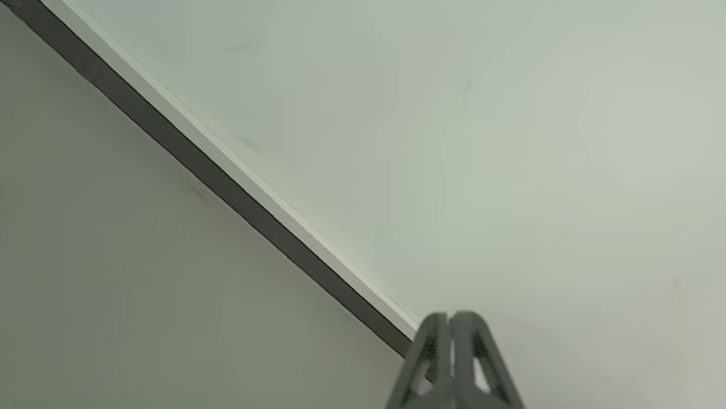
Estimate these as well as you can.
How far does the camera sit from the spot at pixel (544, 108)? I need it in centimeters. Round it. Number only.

62

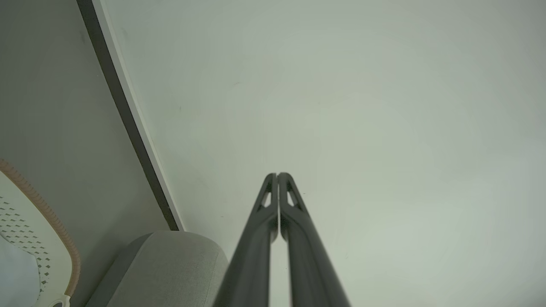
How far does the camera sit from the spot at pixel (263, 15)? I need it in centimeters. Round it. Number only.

45

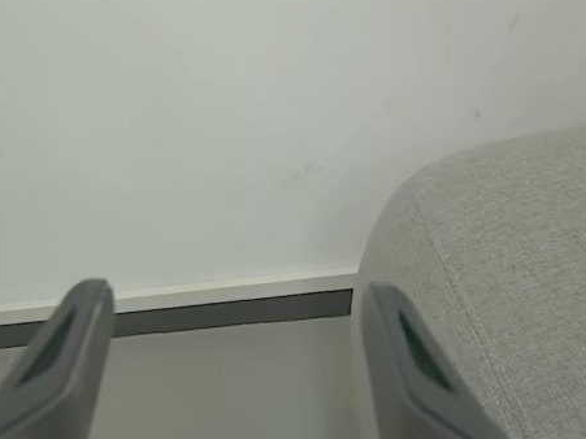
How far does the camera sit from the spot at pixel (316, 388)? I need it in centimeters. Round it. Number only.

71

